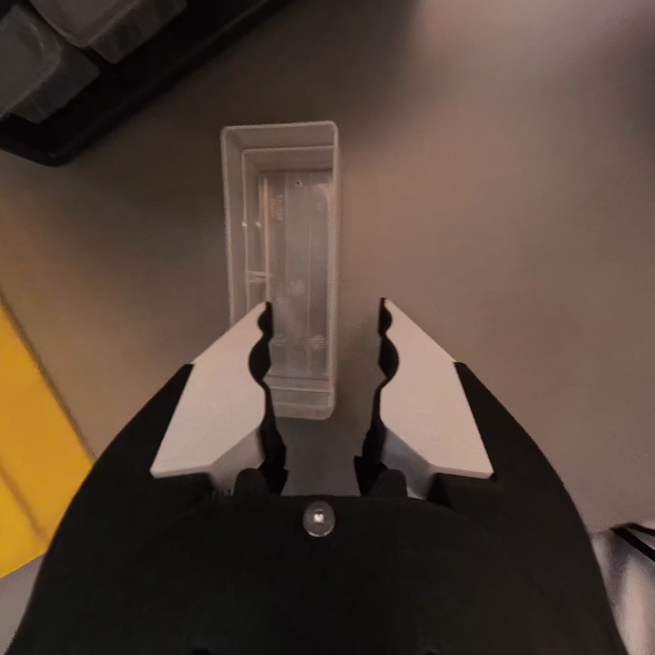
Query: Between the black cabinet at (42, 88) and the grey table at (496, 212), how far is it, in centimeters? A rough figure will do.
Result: roughly 25 centimeters
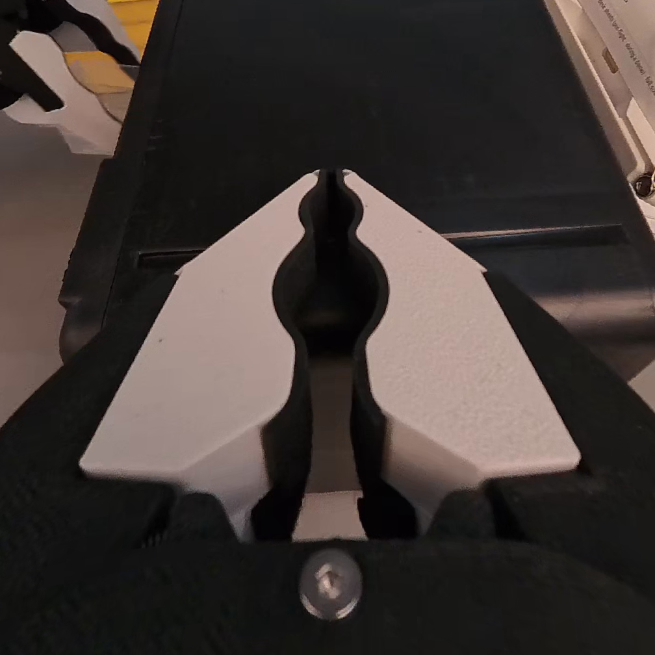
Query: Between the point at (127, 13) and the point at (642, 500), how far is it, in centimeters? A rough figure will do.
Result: roughly 49 centimeters
